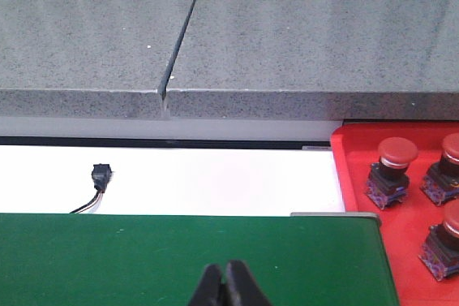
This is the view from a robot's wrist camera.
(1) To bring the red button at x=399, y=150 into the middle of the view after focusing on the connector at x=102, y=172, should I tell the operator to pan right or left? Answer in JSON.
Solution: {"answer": "right"}
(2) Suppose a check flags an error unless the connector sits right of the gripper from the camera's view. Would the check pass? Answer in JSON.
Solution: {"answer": "no"}
